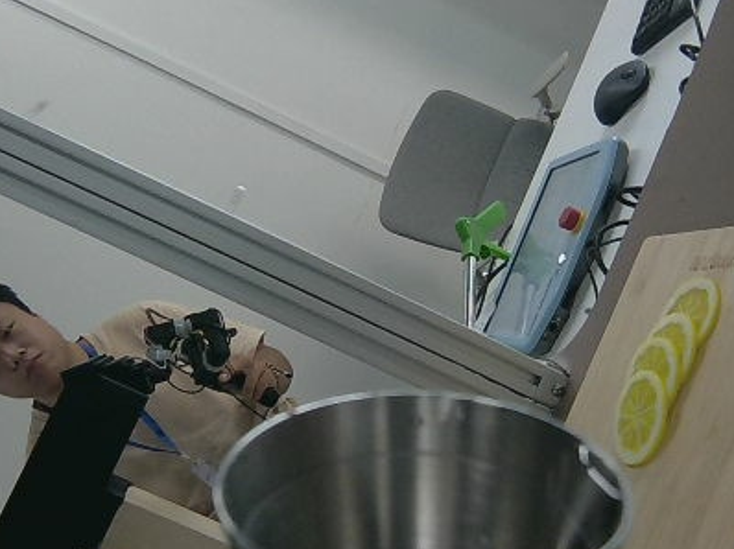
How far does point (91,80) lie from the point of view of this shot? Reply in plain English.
Estimated at 255cm.
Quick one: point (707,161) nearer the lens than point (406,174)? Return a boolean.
true
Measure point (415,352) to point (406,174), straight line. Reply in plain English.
Straight line: 158cm.
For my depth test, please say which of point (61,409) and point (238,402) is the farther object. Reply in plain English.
My answer is point (238,402).
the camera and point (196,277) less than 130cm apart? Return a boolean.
true
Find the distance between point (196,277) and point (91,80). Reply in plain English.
Around 209cm.
